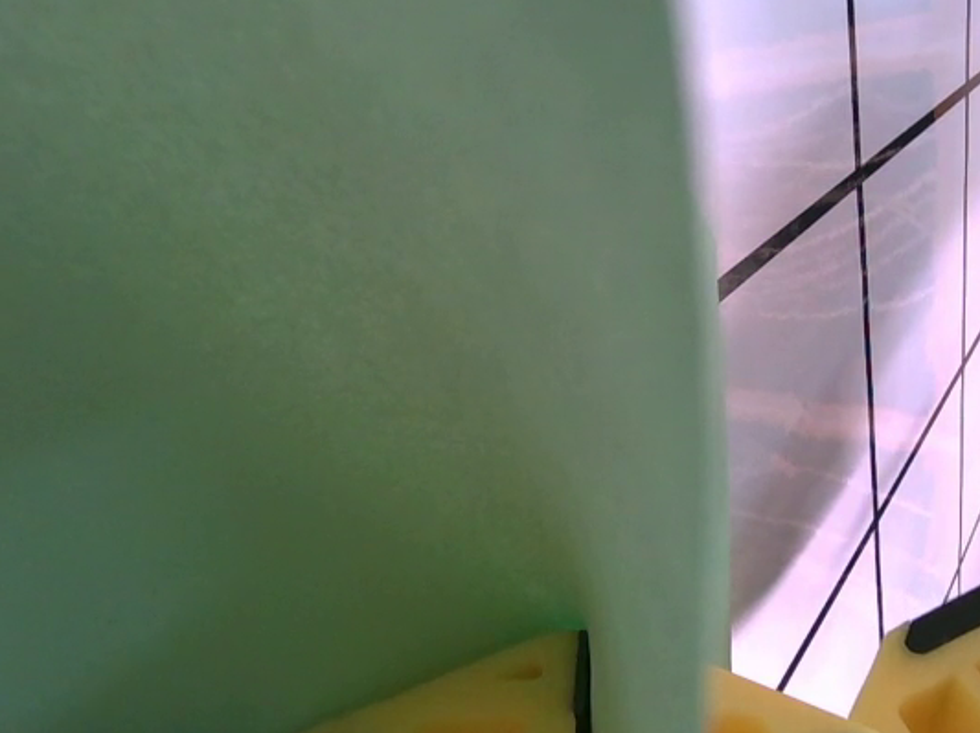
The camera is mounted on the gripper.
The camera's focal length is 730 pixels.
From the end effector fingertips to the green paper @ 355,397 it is 1.9 inches.
